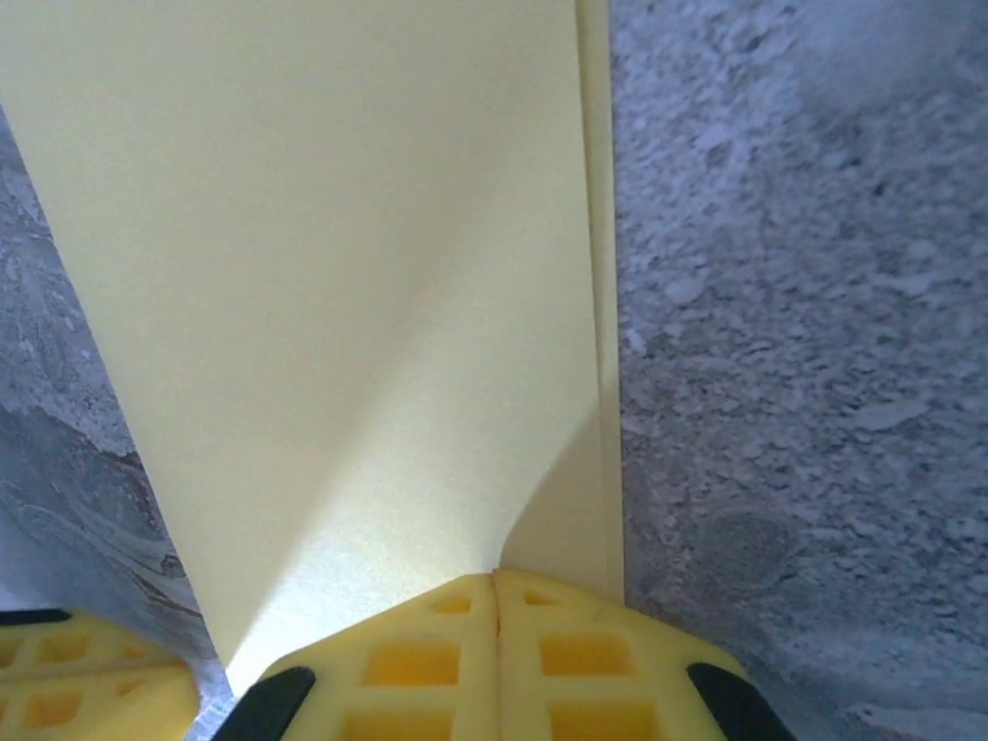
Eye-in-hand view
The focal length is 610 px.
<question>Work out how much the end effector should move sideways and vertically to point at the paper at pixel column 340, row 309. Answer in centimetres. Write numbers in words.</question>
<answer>left by two centimetres and up by four centimetres</answer>
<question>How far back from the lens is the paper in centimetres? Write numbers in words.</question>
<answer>nine centimetres</answer>
